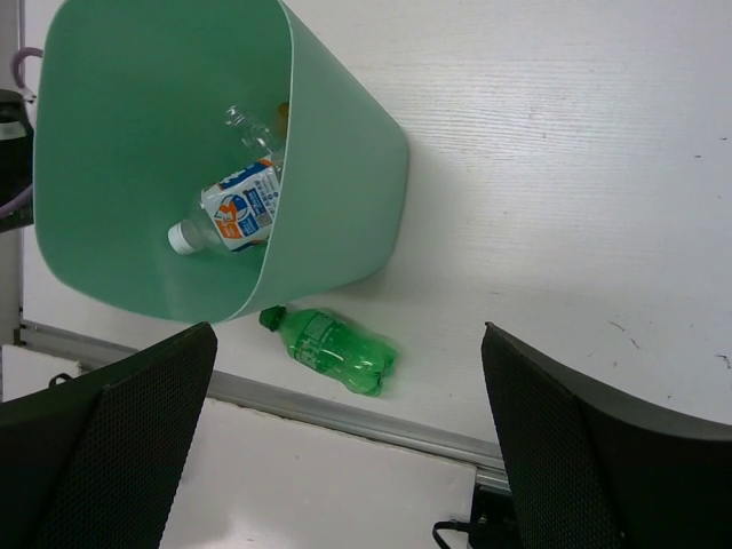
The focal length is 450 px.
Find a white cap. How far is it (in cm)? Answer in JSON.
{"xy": [176, 235], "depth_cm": 40.7}
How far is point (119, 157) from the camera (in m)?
0.370
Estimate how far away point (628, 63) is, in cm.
39.6
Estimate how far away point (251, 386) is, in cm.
58.0
